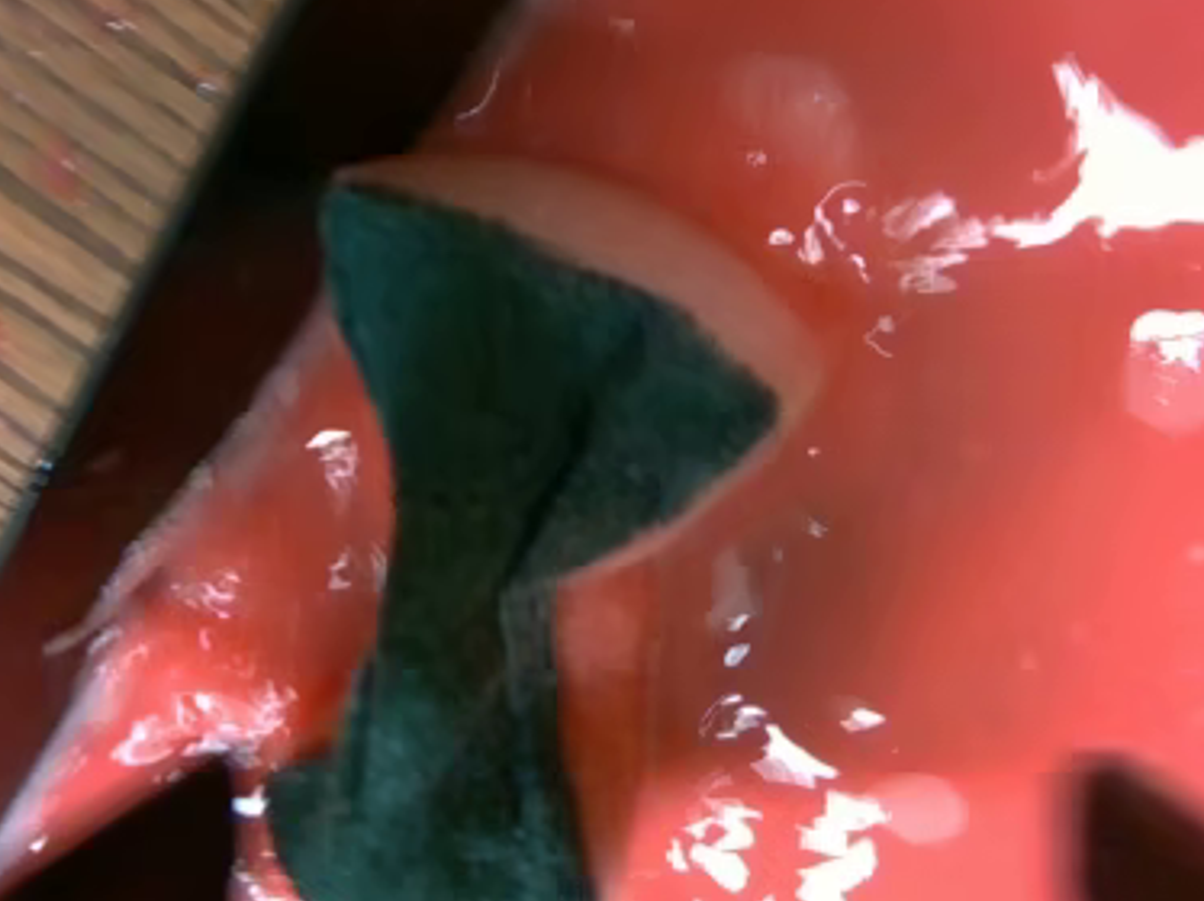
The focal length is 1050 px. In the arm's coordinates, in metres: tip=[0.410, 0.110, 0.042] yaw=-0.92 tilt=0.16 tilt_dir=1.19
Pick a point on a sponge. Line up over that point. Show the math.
Sponge: at (507, 542)
Spot straight below the gripper: (685, 589)
Error right in the picture ≈ -0.018 m
Error up in the picture ≈ 0.016 m
Picture right, in the arm's axes = (cos(yaw), sin(yaw)) = (cos(-0.92), sin(-0.92)) = (0.606, -0.796)
Picture up, in the arm's axes = (-sin(yaw), cos(yaw)) = (0.796, 0.606)
Move = error right × picture right + error up × picture up = -0.018 × (0.606, -0.796) + 0.016 × (0.796, 0.606) = (0.002, 0.024) m
New position = tip + move = (0.410, 0.110) + (0.002, 0.024) = (0.412, 0.134) m
Length of the move = √(0.002² + 0.024²) = 0.024 m
Lined up before moving (within 0.02 m)? 0.024 ≥ 0.02, so no
